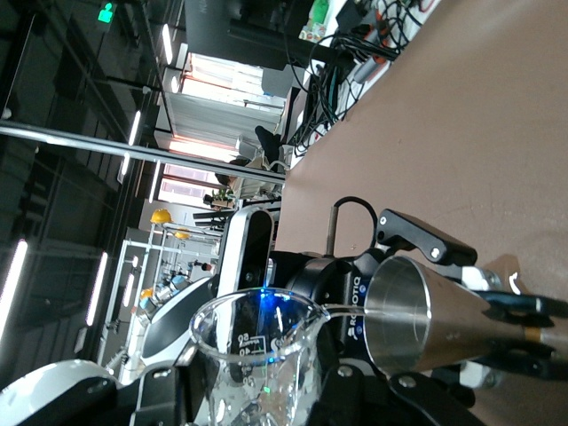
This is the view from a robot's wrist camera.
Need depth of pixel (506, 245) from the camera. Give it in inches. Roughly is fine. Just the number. 13
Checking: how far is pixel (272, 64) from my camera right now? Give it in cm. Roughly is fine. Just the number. 108
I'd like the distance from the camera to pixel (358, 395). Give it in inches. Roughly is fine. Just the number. 4
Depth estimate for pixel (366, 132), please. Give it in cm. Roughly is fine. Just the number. 71
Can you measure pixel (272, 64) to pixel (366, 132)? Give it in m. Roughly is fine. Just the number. 0.52
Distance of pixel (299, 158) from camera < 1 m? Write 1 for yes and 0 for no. 0
